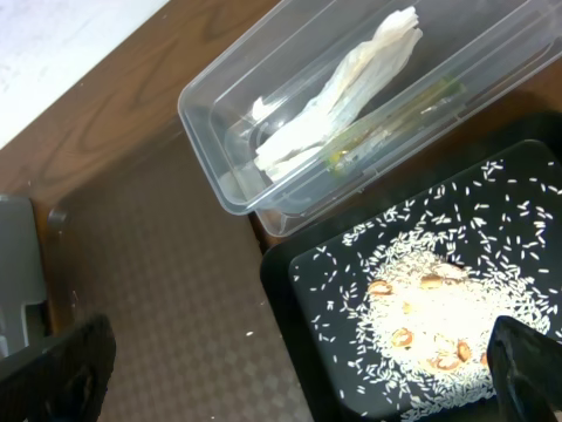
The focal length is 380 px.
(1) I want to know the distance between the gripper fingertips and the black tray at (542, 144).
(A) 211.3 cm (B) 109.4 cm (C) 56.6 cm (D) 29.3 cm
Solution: D
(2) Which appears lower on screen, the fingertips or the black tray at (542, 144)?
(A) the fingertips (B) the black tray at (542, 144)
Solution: A
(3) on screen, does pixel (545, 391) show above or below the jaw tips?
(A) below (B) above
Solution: A
